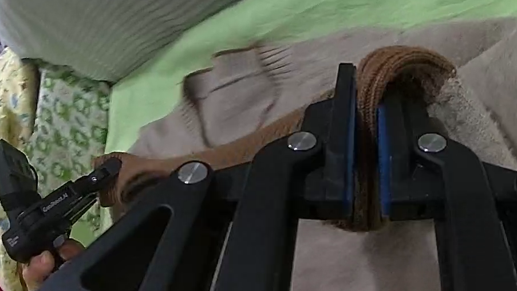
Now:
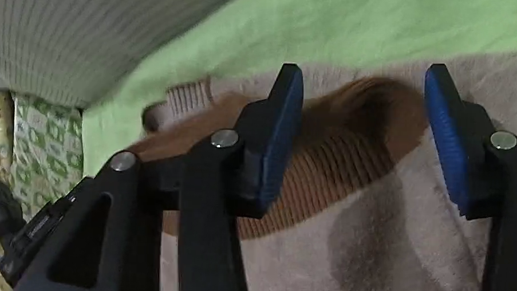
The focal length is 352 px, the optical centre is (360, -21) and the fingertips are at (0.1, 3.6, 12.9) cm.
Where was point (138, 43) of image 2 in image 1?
[186, 14]
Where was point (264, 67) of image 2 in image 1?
[315, 33]
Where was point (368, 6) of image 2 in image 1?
out of view
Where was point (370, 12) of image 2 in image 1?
out of view
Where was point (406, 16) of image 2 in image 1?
out of view
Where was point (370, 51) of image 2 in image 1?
[416, 15]
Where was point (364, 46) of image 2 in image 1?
[411, 10]
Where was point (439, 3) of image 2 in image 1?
out of view
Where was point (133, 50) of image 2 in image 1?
[180, 21]
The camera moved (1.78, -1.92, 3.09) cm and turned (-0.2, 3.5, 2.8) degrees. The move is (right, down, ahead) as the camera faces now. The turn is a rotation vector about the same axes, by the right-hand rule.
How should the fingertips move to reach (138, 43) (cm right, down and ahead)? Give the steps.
Same point in image 1: (186, 14)
Lens distortion: too large to triangulate
Depth by eye ≈ 27.5 cm
Right of the camera ≈ -20.6 cm
Down from the camera ≈ 5.9 cm
From the fingertips = (right, down, depth) - fingertips = (-20.6, 5.9, 27.5) - (0.1, 3.6, 12.9) = (-20.7, 2.3, 14.6) cm
Between the fingers? no
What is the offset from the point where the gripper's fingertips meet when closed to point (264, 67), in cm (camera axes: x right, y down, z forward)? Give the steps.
Same point in image 1: (315, 33)
Lens distortion: too large to triangulate
Depth by eye ≈ 21.7 cm
Right of the camera ≈ -6.2 cm
Down from the camera ≈ 5.7 cm
From the fingertips = (right, down, depth) - fingertips = (-6.2, 5.7, 21.7) - (0.1, 3.6, 12.9) = (-6.3, 2.1, 8.8) cm
Between the fingers? no
